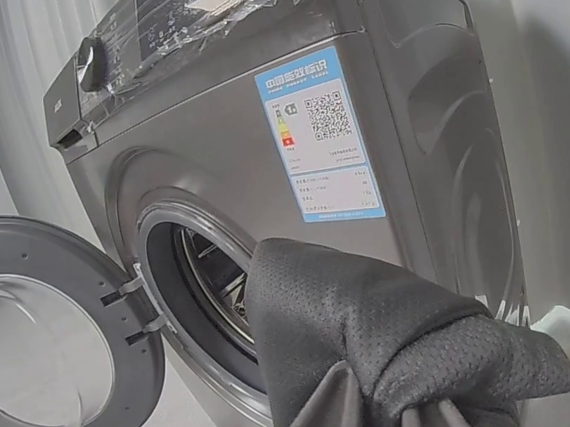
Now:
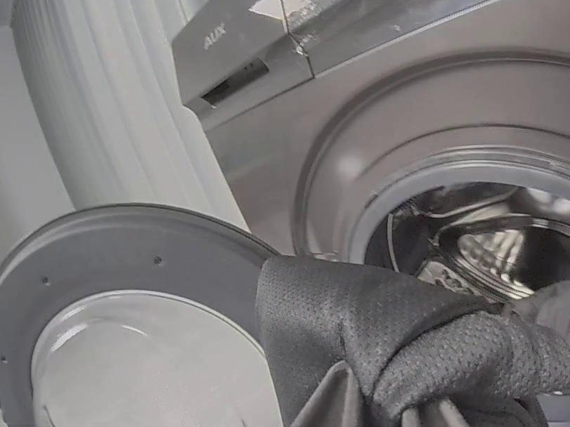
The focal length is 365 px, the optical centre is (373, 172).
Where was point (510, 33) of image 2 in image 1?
[160, 140]
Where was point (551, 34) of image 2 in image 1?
[174, 143]
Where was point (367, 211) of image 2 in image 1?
[140, 233]
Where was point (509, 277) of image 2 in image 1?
hidden
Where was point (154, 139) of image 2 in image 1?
hidden
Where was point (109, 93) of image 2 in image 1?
[41, 92]
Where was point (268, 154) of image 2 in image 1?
[93, 187]
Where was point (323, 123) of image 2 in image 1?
[109, 174]
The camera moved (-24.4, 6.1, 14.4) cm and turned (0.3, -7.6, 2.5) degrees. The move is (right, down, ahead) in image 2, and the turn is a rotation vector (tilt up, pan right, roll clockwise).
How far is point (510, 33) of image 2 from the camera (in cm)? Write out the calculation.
Match in image 1: (160, 140)
Lens distortion: too large to triangulate
Depth by eye ≈ 20.1 cm
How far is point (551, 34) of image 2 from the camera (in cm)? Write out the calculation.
Match in image 1: (174, 143)
Lens distortion: too large to triangulate
Depth by eye ≈ 18.9 cm
